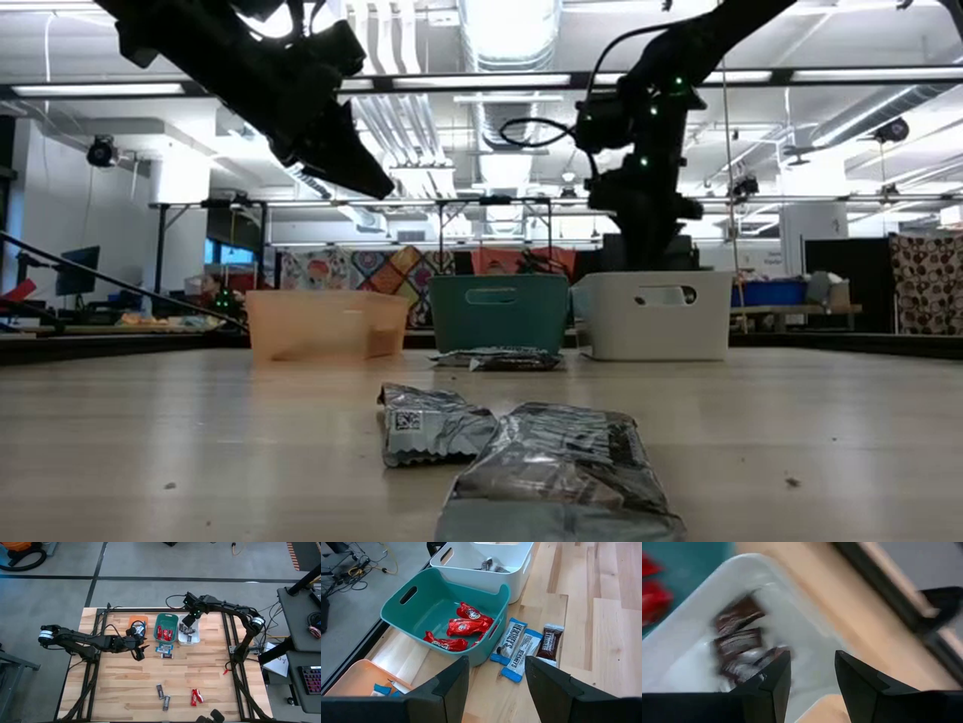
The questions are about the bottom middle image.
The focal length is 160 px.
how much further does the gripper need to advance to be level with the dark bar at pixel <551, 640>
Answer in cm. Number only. 14.8
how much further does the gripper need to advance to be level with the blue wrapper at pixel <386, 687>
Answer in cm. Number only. 11.2
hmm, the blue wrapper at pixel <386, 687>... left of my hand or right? left
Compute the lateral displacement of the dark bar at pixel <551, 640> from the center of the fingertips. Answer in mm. 100 to the right
